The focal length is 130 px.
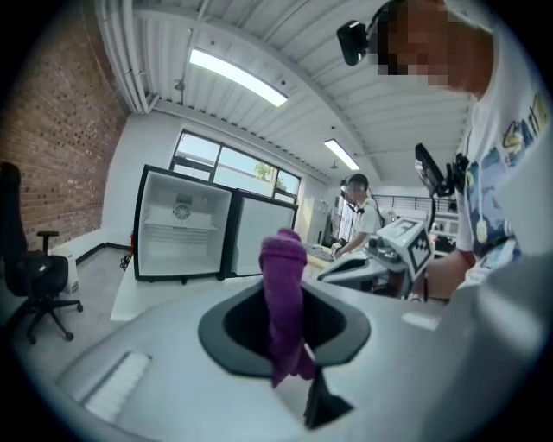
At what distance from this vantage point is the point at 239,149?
8.886 ft

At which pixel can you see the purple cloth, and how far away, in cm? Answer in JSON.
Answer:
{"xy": [284, 286], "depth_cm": 7.5}

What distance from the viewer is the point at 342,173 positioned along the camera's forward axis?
3.421m

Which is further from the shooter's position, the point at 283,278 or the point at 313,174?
the point at 313,174

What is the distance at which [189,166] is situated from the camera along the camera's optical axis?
2206 mm

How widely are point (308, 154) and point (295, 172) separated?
716mm

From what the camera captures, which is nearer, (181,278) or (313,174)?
(181,278)

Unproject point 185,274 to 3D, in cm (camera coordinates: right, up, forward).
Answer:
(-39.1, -24.4, 46.1)

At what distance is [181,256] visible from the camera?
598mm

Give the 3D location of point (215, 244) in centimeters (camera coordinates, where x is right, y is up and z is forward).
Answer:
(-34.1, -15.4, 67.2)

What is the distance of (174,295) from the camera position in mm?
354

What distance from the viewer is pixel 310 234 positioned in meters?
3.311

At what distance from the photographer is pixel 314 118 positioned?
5.627 ft

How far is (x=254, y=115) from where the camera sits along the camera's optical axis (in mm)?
1903

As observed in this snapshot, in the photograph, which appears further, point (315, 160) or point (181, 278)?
point (315, 160)

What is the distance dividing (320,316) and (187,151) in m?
3.083

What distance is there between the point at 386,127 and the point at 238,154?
9.359 ft

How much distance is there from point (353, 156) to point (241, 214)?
2.752 m
